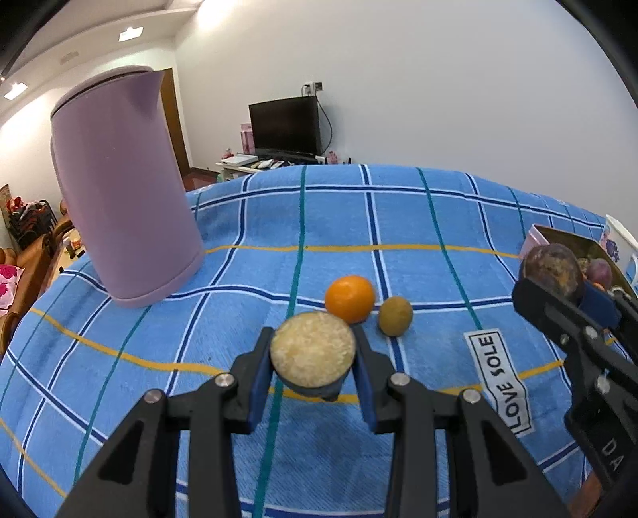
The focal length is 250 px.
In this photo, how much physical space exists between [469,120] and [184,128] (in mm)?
4197

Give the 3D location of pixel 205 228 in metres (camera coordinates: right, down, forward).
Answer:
(-0.146, -0.061, 0.307)

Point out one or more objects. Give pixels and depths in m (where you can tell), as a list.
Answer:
- dark purple-brown round fruit (552, 271)
- pink tin (536, 237)
- blue checked cloth (239, 303): 0.191 m
- lilac kettle (124, 191): 0.154 m
- small brownish-green fruit (395, 316): 0.163 m
- cut half fruit (312, 350): 0.098 m

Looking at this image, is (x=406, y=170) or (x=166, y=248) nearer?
(x=166, y=248)

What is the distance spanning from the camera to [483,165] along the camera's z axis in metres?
0.952

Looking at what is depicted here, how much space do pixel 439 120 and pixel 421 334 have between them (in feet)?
4.407

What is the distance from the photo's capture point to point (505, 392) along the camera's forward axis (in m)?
0.114

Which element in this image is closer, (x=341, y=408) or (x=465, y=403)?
(x=465, y=403)

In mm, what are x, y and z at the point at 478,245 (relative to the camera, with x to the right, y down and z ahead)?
(202, -33, 245)

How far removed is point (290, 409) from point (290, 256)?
0.516ft

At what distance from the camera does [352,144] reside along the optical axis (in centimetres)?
148.0

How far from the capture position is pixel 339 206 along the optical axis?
0.274m

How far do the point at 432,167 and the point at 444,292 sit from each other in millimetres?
1292

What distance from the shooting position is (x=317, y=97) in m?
1.435

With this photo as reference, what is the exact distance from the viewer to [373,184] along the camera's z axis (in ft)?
0.923

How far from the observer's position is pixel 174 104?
2.905 m

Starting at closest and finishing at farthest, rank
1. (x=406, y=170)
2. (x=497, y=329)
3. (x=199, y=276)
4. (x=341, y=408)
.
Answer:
(x=341, y=408)
(x=497, y=329)
(x=199, y=276)
(x=406, y=170)

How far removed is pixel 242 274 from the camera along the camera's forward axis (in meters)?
0.226
